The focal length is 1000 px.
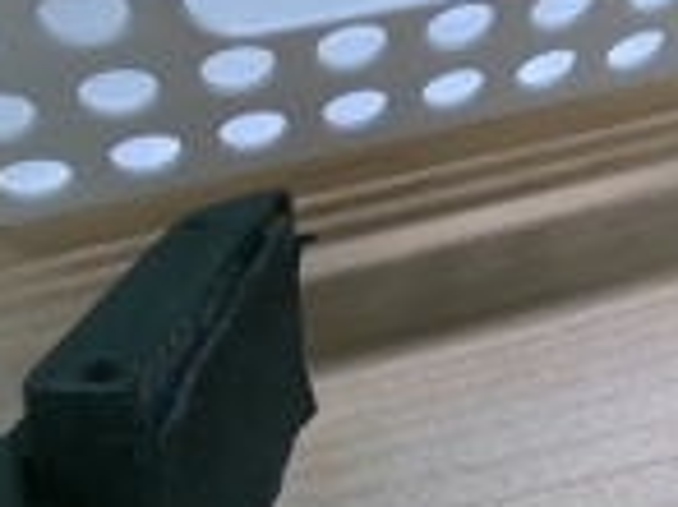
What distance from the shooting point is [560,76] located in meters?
0.14

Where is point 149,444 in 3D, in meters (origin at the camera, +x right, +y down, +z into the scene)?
(-0.012, 0.013, 0.071)

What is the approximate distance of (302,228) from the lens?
0.15 m

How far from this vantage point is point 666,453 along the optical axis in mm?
133

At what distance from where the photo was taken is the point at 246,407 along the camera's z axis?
8.8 centimetres

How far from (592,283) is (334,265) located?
0.04 m

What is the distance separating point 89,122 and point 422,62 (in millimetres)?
42

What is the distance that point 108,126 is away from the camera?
0.423 feet

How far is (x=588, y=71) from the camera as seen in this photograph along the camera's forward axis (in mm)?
144

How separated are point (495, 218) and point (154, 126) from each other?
0.05 m

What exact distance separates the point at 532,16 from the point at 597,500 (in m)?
0.07

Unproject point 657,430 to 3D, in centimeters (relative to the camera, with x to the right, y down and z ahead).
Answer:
(4.4, 2.5, 13.4)

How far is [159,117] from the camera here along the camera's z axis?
12.9 cm

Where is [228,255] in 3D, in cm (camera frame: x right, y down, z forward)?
(-0.9, 0.0, 8.8)

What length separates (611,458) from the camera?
133 millimetres

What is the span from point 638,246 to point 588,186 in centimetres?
1.3

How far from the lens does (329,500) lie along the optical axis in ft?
0.44

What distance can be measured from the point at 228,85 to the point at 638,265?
65mm
